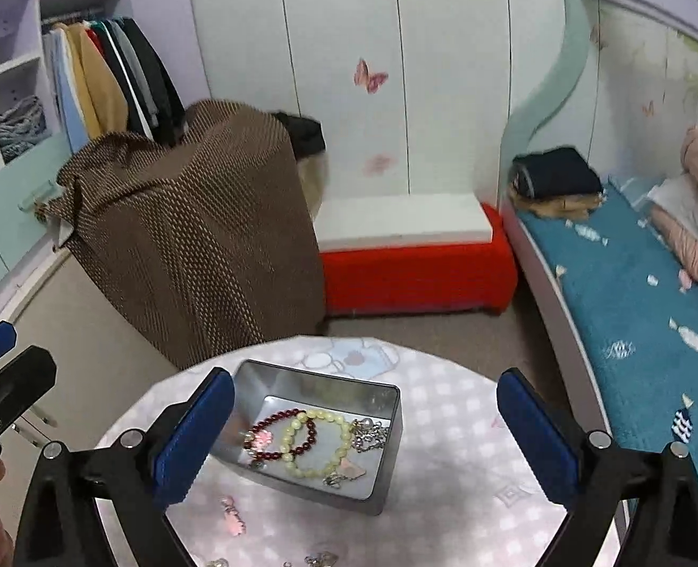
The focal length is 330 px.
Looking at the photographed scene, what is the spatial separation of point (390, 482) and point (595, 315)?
0.693m

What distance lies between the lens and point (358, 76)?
100.4 cm

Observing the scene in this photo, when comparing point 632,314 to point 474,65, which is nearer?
point 632,314

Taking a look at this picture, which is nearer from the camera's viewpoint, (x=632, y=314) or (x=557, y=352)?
(x=632, y=314)

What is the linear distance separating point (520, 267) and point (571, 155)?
0.475 meters

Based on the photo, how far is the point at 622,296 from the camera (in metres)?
0.650

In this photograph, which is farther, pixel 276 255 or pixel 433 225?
pixel 433 225

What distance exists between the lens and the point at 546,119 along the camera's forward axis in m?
0.973

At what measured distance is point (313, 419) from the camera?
0.968ft

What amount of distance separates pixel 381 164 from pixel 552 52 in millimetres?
836

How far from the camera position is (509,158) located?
1.097 m

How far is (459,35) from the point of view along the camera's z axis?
33.44 inches

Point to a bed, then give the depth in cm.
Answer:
[642, 305], 61.2 cm

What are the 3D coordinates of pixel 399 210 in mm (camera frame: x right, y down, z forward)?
(188, -275, 1200)

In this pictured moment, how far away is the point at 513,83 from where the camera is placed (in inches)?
36.42

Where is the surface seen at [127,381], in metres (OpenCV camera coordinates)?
(-0.682, 0.300, 0.810)

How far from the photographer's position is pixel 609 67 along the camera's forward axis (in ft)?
2.485

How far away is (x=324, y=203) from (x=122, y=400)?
106.1cm
